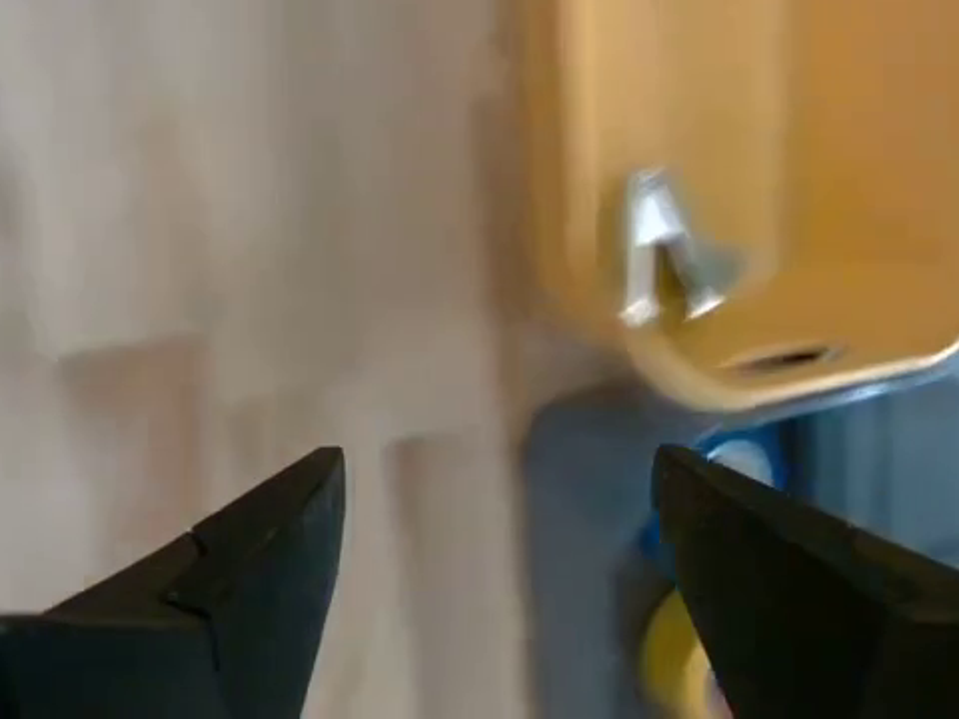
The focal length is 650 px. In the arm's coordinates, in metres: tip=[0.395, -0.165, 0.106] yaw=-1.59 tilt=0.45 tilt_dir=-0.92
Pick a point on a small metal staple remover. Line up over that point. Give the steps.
Small metal staple remover: at (654, 220)
Going straight down, the gripper lands at: (359, 388)
Error right in the image ≈ 0.103 m
Error up in the image ≈ 0.058 m
Image right, in the arm's axes = (cos(yaw), sin(yaw)) = (cos(-1.59), sin(-1.59)) = (-0.019, -1.000)
Image up, in the arm's axes = (-sin(yaw), cos(yaw)) = (1.000, -0.019)
Move = error right * image right + error up * image up = 0.103 * (-0.019, -1.000) + 0.058 * (1.000, -0.019) = (0.056, -0.104) m
Goal = tip + move = (0.395, -0.165) + (0.056, -0.104) = (0.451, -0.269) m
Distance to move = sqrt(0.056^2 + (-0.104)^2) = 0.118 m
Lined up before moving (within 0.02 m)? 0.118 >= 0.02, so no
